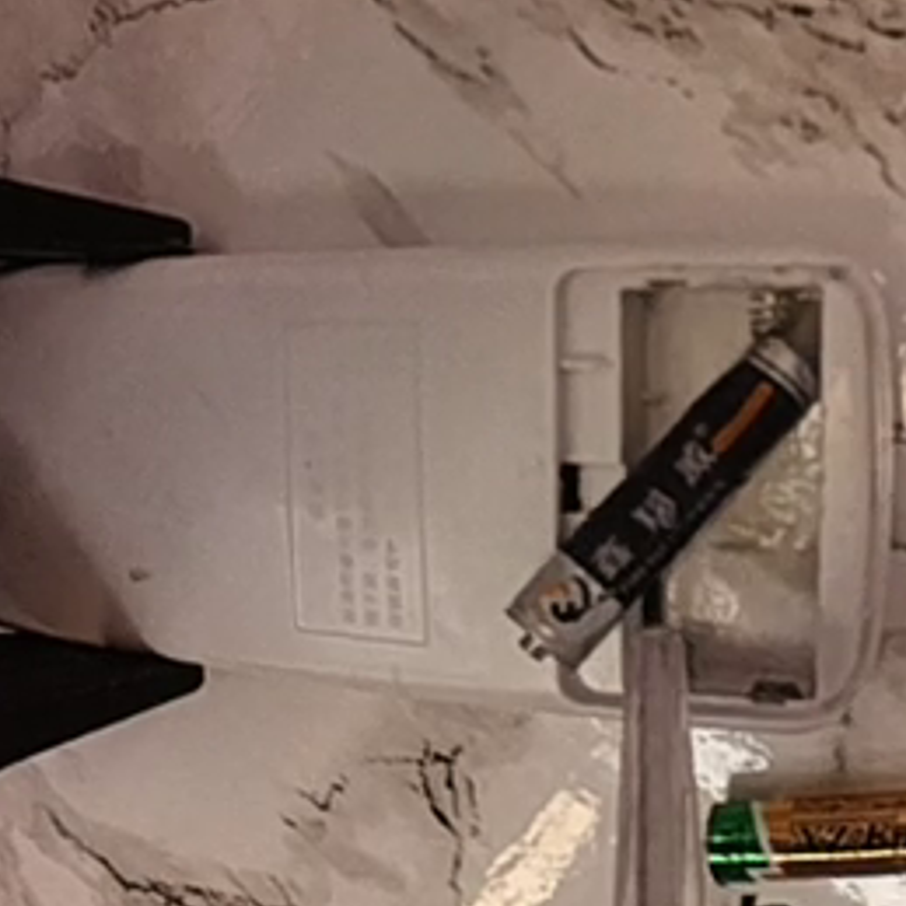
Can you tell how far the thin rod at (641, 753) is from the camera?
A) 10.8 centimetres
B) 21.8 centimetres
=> A
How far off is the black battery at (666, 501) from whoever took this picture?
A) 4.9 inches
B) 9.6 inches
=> A
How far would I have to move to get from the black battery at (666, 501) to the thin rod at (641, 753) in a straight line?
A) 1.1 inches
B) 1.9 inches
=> A
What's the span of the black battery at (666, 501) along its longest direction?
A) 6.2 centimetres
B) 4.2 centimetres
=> B
